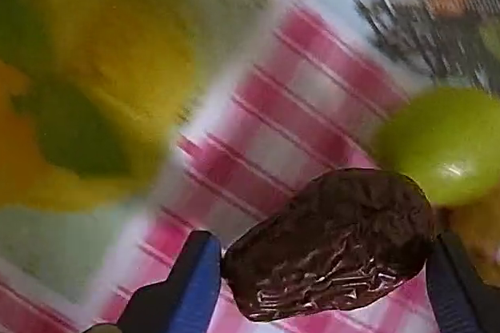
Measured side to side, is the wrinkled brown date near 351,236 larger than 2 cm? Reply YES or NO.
YES
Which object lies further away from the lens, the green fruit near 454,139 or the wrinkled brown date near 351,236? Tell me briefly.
Farther: the green fruit
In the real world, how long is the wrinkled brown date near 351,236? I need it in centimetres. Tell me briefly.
5.6 cm, roughly.
